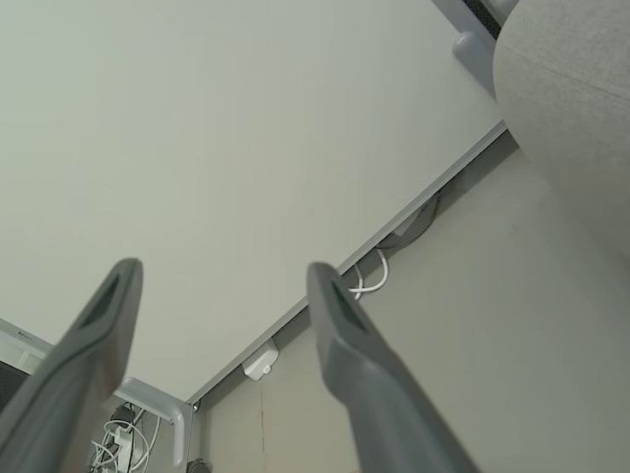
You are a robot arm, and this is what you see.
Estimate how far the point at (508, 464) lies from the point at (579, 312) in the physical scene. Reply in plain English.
The real-world distance between the point at (579, 312) and the point at (508, 464) is approximately 0.208 metres.

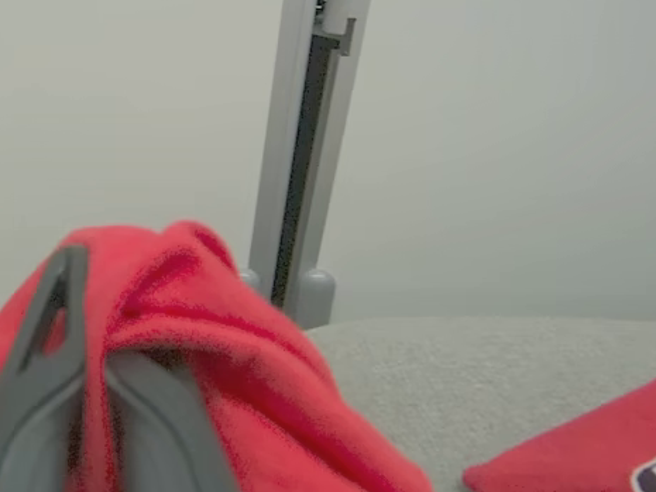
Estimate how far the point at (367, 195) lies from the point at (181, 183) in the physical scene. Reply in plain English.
The real-world distance between the point at (181, 183) and the point at (367, 195) is approximately 0.192 metres.

